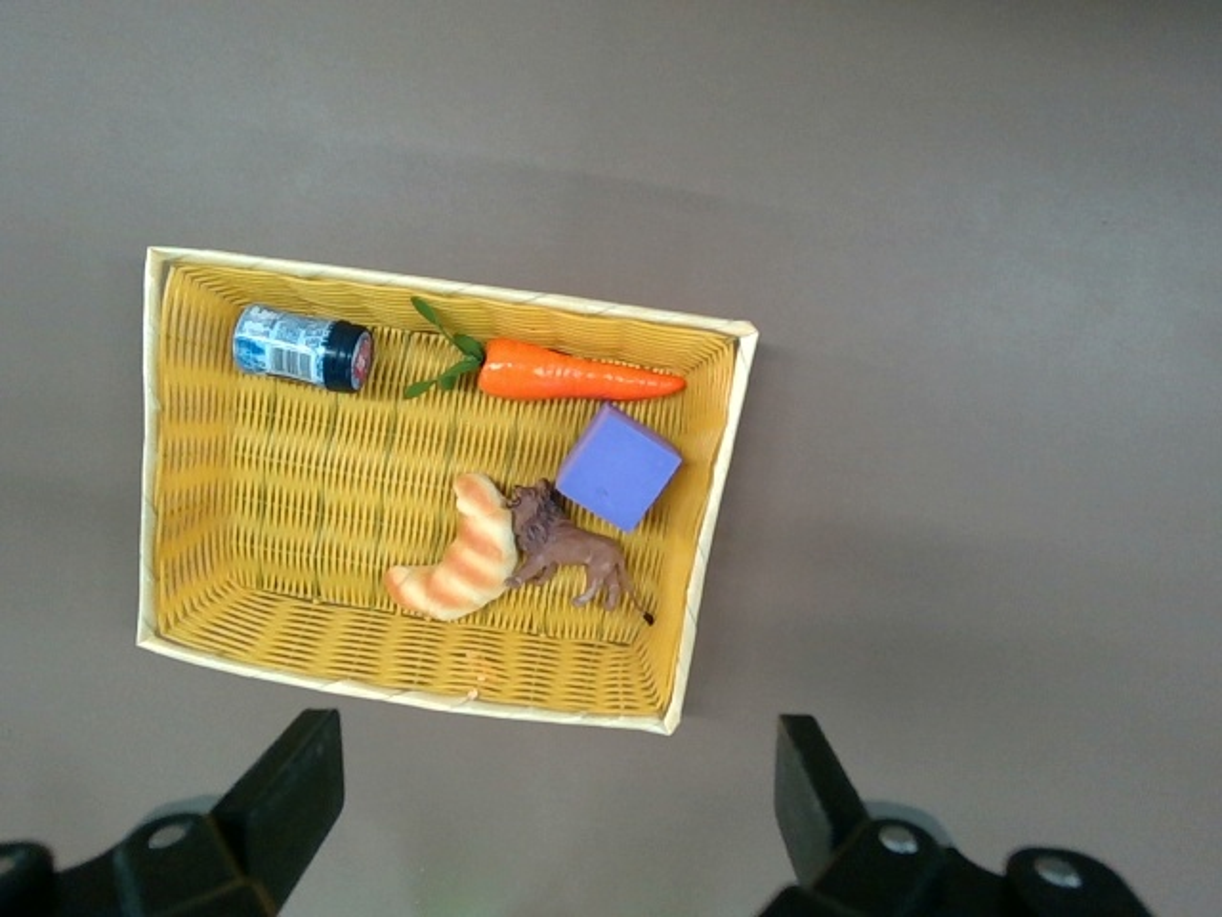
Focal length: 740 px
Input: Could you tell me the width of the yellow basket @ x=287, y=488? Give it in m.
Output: 0.384 meters
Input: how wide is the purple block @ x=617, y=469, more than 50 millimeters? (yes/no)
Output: Yes
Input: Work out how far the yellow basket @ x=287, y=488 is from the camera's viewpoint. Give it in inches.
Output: 21.9 inches
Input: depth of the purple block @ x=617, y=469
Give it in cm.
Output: 49.2 centimeters
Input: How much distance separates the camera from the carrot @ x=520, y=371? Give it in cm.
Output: 50.7 centimeters
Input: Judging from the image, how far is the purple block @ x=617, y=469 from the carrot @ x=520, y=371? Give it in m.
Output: 0.095 meters
